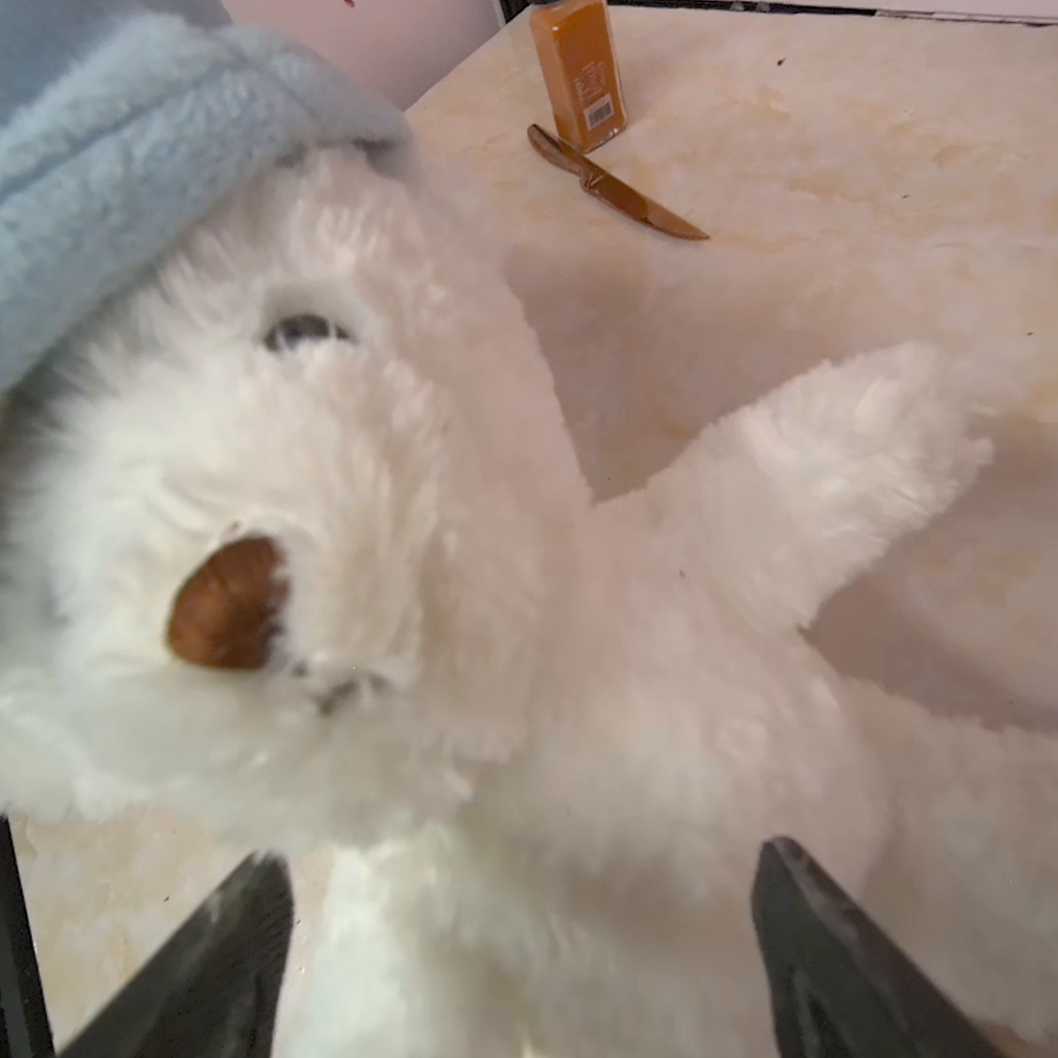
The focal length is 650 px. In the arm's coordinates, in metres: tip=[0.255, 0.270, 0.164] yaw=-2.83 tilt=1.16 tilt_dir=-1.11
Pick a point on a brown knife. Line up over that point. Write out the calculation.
Brown knife: at (612, 190)
Spot straight below the gripper: (663, 972)
Offset right in the image ≈ 0.029 m, ignoring height (the point only appears left of the landing spot because of the viewpoint)
Offset up in the image ≈ 0.411 m
Image right, in the arm's axes = (cos(yaw), sin(yaw)) = (cos(-2.83), sin(-2.83)) = (-0.952, -0.307)
Image up, in the arm's axes = (-sin(yaw), cos(yaw)) = (0.307, -0.952)
Move = offset right × image right + offset up × image up = 0.029 × (-0.952, -0.307) + 0.411 × (0.307, -0.952) = (0.099, -0.400) m
New position = tip + move = (0.255, 0.270) + (0.099, -0.400) = (0.354, -0.130) m
Length of the move = √(0.099² + (-0.400)²) = 0.412 m
Lined up already (within 0.02 m)? 0.412 ≥ 0.02, so no
